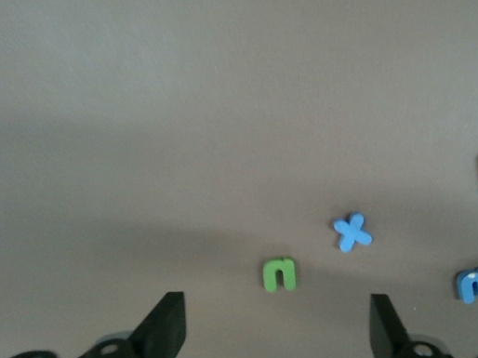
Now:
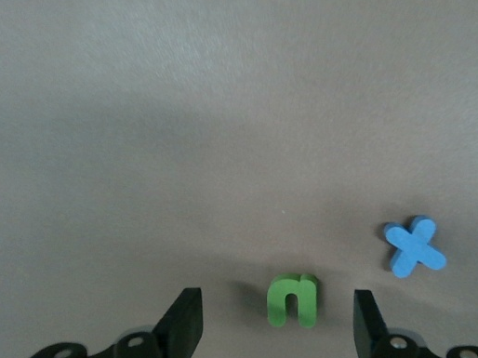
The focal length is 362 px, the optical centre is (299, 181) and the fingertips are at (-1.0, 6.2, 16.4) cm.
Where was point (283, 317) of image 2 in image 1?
[274, 284]
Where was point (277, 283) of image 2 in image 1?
[268, 263]
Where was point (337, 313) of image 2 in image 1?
[308, 278]
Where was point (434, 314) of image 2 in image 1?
[369, 273]
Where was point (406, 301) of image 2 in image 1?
[351, 266]
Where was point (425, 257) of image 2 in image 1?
[359, 237]
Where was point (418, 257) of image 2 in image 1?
[355, 238]
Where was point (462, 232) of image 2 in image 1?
[380, 220]
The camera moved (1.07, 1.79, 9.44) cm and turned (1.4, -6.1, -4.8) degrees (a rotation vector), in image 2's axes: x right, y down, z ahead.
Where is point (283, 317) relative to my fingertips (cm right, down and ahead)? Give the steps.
In image 1: (274, 284)
Lens distortion: small
With the camera's turn undone = (274, 284) rotated by (-1.4, 6.1, 4.8) degrees = (304, 292)
Disparity in y = 292 - 317 = -25 px
Pixels from centre = 292 - 181 = 111 px
Depth = (focal length * move down - pixels from centre * move ahead) / disparity = (362 * 1.79 - 111 * 9.44) / (-25) = (647.98 - 1047.84) / (-25) = -399.86 / (-25) = 16.0 cm
Right of the camera = (x - centre x) * depth / focal length = (283 - 299) * 16.0 / 362 = -0.7 cm
Down from the camera = (y - centre y) * depth / focal length = (317 - 181) * 16.0 / 362 = 6.0 cm
From the fingertips = (right, down, depth) - fingertips = (-0.7, 6.0, 16.0) - (-1.0, 6.2, 16.4) = (0.3, -0.2, -0.4) cm
Is that point where the fingertips would close? yes
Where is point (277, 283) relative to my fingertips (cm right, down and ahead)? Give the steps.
In image 1: (268, 263)
Lens distortion: small
With the camera's turn undone = (268, 263) rotated by (-1.4, 6.1, 4.8) degrees = (299, 271)
Disparity in x = 299 - 277 = 22 px
Pixels from centre = 299 - 299 = 0 px
Depth = (focal length * move right - pixels from centre * move ahead) / disparity = (362 * 1.07 - 0 * 9.44) / 22 = (387.34 - 0) / 22 = 387.34 / 22 = 17.6 cm
Right of the camera = (x - centre x) * depth / focal length = (277 - 299) * 17.6 / 362 = -1.1 cm
Down from the camera = (y - centre y) * depth / focal length = (283 - 181) * 17.6 / 362 = 5.0 cm
From the fingertips = (right, down, depth) - fingertips = (-1.1, 5.0, 17.6) - (-1.0, 6.2, 16.4) = (-0.1, -1.2, 1.2) cm
Is that point where the fingertips would close? maybe
